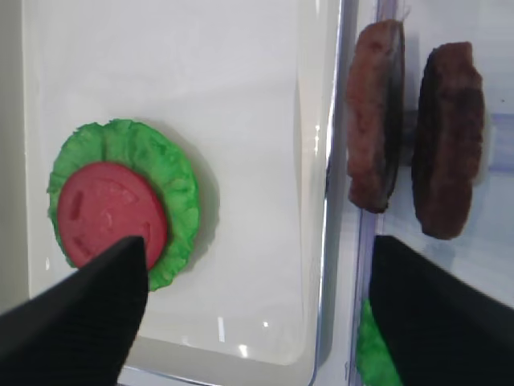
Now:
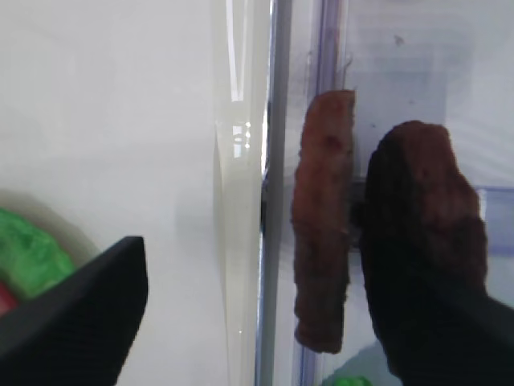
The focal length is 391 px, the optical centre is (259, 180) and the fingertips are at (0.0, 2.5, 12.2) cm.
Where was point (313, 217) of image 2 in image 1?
[358, 93]
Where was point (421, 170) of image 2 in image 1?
[441, 64]
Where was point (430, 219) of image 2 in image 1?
[441, 89]
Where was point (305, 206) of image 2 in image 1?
[354, 87]
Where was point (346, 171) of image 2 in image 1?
[383, 64]
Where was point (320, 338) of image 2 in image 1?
[367, 196]
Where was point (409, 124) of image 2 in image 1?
[444, 45]
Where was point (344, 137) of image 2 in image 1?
[384, 42]
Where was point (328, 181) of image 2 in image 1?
[370, 69]
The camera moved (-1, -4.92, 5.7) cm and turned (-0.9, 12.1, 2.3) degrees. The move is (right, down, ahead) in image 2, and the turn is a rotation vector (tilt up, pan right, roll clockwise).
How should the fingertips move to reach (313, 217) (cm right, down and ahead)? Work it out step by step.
Same point in image 1: (358, 93)
Lens distortion: small
Corrected for the turn = (358, 93) rotated by (0.9, -12.1, -2.3) degrees = (270, 87)
Parallax in y = 87 - 217 = -130 px
Pixels from centre = 87 - 180 = -93 px
Depth = (focal length × move down - pixels from centre × move ahead) / parallax = (391 × (-4.92) - (-93) × 5.7) / (-130) = (-1923.72 - (-530.1)) / (-130) = -1393.62 / (-130) = 10.7 cm
Right of the camera = (x - centre x) × depth / focal length = (313 - 259) × 10.7 / 391 = 1.5 cm
Down from the camera = (y - centre y) × depth / focal length = (217 - 180) × 10.7 / 391 = 1.0 cm
From the fingertips = (right, down, depth) - fingertips = (1.5, 1.0, 10.7) - (0.0, 2.5, 12.2) = (1.5, -1.5, -1.5) cm
Between the fingers? no
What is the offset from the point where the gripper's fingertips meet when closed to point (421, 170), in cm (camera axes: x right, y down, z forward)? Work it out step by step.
Same point in image 1: (441, 64)
Lens distortion: small
Corrected for the turn = (441, 64) rotated by (0.9, -12.1, -2.3) degrees = (344, 60)
Parallax in y = 60 - 170 = -110 px
Pixels from centre = 60 - 180 = -120 px
Depth = (focal length × move down - pixels from centre × move ahead) / parallax = (391 × (-4.92) - (-120) × 5.7) / (-110) = (-1923.72 - (-684)) / (-110) = -1239.72 / (-110) = 11.3 cm
Right of the camera = (x - centre x) × depth / focal length = (421 - 259) × 11.3 / 391 = 4.7 cm
Down from the camera = (y - centre y) × depth / focal length = (170 - 180) × 11.3 / 391 = -0.3 cm
From the fingertips = (right, down, depth) - fingertips = (4.7, -0.3, 11.3) - (0.0, 2.5, 12.2) = (4.7, -2.8, -0.9) cm
Between the fingers? no
